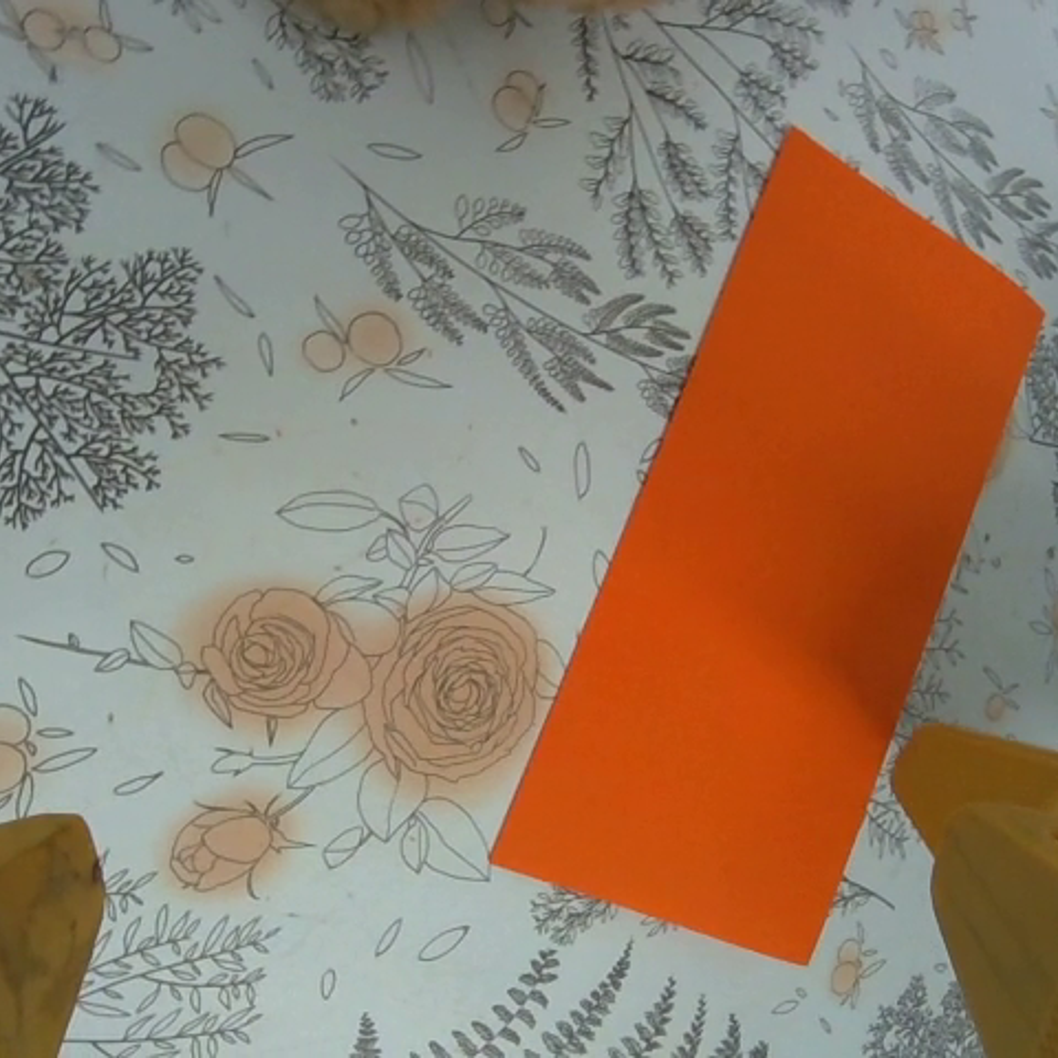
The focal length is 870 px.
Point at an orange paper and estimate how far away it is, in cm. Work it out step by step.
Pixel: (710, 759)
Edge pixels: (647, 913), (928, 225)
Span in pixels = √((928 − 647)² + (913 − 225)²) = 743 px
True span ≈ 20.1 cm
Distance = focal length × true span / span in pixels = 870 × 20.1 / 743 = 23.5 cm
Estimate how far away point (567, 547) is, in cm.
20.1
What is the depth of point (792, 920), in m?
0.24
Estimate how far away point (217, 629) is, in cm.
17.0
